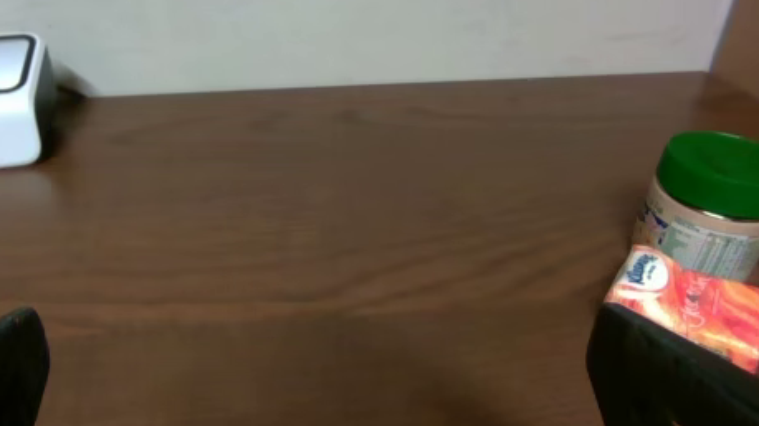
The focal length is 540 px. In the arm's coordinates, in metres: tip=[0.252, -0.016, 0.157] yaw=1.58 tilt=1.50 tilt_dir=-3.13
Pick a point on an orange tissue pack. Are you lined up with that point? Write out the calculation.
Orange tissue pack: at (706, 306)
Going straight down, the gripper lands: below the picture
Gap right in the picture ≈ 0.212 m
Gap up in the picture ≈ 0.155 m
Picture right, in the arm's axes = (cos(yaw), sin(yaw)) = (cos(1.58), sin(1.58)) = (-0.009, 1.000)
Picture up, in the arm's axes = (-sin(yaw), cos(yaw)) = (-1.000, -0.009)
Move = gap right × picture right + gap up × picture up = 0.212 × (-0.009, 1.000) + 0.155 × (-1.000, -0.009) = (-0.157, 0.211) m
Target = tip + move = (0.252, -0.016) + (-0.157, 0.211) = (0.095, 0.195) m
Distance to move = √((-0.157)² + 0.211²) = 0.263 m
Lined up (within 0.02 m)? 0.263 ≥ 0.02, so no
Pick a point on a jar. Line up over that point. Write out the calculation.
Jar: at (725, 180)
Going straight down, the gripper lands: below the picture
Gap right in the picture ≈ 0.231 m
Gap up in the picture ≈ 0.195 m
Picture right, in the arm's axes = (cos(yaw), sin(yaw)) = (cos(1.58), sin(1.58)) = (-0.009, 1.000)
Picture up, in the arm's axes = (-sin(yaw), cos(yaw)) = (-1.000, -0.009)
Move = gap right × picture right + gap up × picture up = 0.231 × (-0.009, 1.000) + 0.195 × (-1.000, -0.009) = (-0.197, 0.229) m
Target = tip + move = (0.252, -0.016) + (-0.197, 0.229) = (0.055, 0.213) m
Distance to move = √((-0.197)² + 0.229²) = 0.302 m
Lined up already (within 0.02 m)? 0.302 ≥ 0.02, so no
